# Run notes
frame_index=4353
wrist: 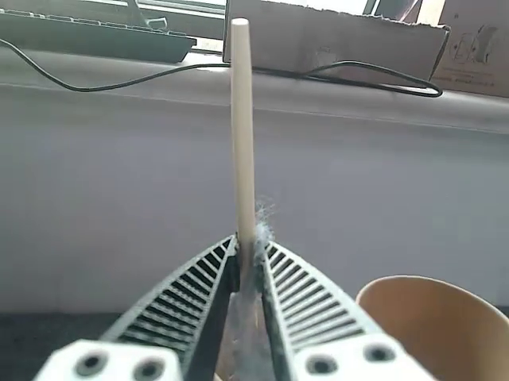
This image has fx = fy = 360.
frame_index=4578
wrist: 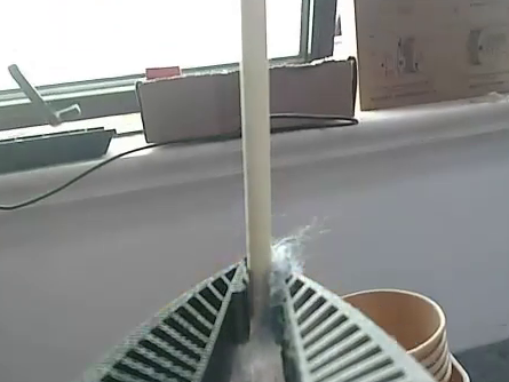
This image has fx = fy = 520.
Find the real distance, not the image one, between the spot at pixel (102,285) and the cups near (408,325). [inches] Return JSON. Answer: {"result_in": 11.0}
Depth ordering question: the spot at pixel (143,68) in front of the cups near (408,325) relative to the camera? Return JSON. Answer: {"result": false}
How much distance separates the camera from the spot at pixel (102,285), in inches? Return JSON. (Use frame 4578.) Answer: {"result_in": 18.2}
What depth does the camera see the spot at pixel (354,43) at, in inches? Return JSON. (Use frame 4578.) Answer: {"result_in": 20.5}
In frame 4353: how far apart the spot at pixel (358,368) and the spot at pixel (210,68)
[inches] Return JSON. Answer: {"result_in": 10.2}
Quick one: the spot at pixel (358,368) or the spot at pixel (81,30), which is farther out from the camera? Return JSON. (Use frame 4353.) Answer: {"result": "spot at pixel (81,30)"}
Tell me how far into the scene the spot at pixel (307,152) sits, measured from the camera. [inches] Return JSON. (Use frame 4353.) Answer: {"result_in": 14.6}
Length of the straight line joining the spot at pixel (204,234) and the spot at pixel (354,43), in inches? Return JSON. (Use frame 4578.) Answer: {"result_in": 9.7}
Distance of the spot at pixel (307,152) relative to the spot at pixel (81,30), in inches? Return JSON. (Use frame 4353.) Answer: {"result_in": 8.8}
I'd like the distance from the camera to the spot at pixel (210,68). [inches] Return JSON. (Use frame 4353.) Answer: {"result_in": 11.3}
